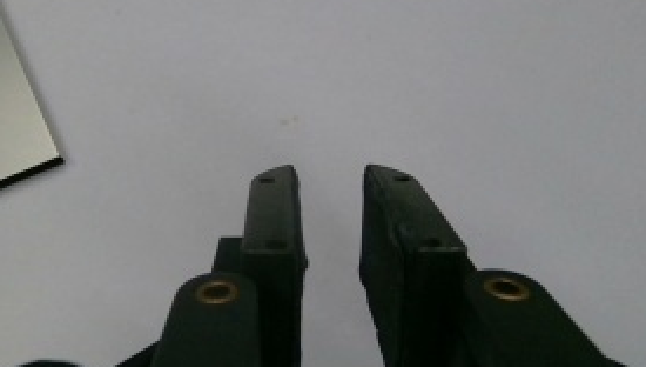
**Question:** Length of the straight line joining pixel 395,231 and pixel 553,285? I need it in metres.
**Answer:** Roughly 0.138 m in a straight line.

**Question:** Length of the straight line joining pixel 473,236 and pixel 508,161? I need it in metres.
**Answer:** Roughly 0.038 m in a straight line.

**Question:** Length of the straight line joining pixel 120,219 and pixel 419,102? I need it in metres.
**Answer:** Roughly 0.130 m in a straight line.

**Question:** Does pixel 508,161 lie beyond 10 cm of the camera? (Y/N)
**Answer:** Y

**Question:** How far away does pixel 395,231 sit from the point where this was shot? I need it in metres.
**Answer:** About 0.081 m.

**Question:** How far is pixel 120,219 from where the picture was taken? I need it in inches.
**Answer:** Roughly 7.0 in.

